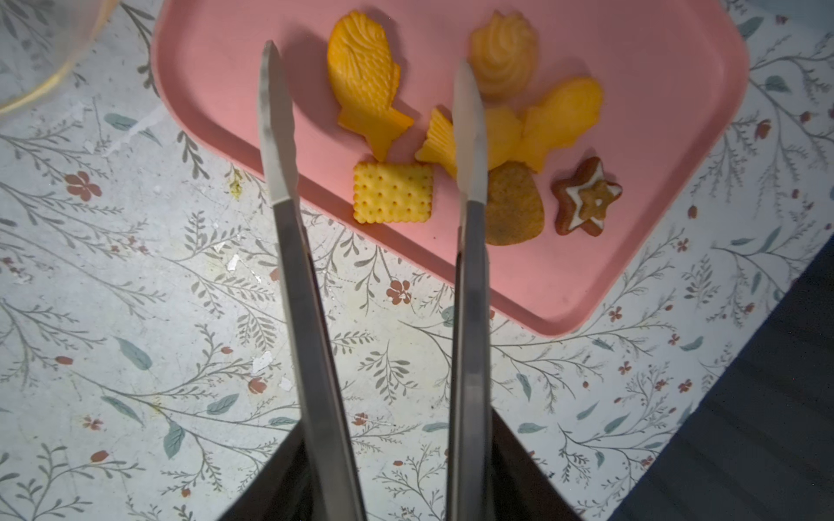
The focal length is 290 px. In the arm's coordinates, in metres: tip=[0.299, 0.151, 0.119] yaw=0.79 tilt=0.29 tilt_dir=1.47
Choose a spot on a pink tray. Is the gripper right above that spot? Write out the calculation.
Pink tray: at (664, 51)
Spot straight below the gripper: (369, 289)
Error right in the picture ≈ 0.192 m
Error up in the picture ≈ 0.142 m
Picture right, in the arm's axes = (cos(yaw), sin(yaw)) = (cos(0.79), sin(0.79)) = (0.704, 0.710)
Picture up, in the arm's axes = (-sin(yaw), cos(yaw)) = (-0.710, 0.704)
Move = error right · picture right + error up · picture up = 0.192 · (0.704, 0.710) + 0.142 · (-0.710, 0.704) = (0.034, 0.236) m
Goal = tip + move = (0.299, 0.151) + (0.034, 0.236) = (0.333, 0.387) m
Length of the move = √(0.034² + 0.236²) = 0.238 m
Lined up (within 0.02 m)? 0.238 ≥ 0.02, so no
